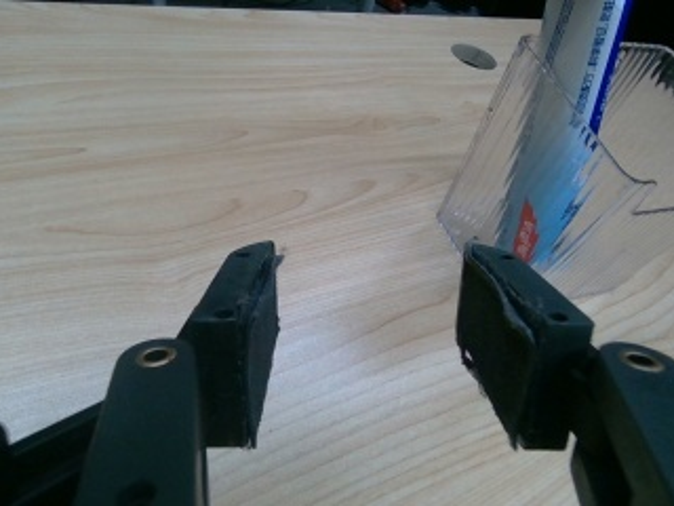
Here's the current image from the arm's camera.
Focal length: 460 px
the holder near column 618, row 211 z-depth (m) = 0.191
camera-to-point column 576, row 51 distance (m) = 0.190
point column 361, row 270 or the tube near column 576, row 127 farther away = point column 361, row 270
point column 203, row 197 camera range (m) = 0.260
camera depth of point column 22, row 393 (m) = 0.173
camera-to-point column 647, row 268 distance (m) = 0.317
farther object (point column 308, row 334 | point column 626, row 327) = point column 626, row 327
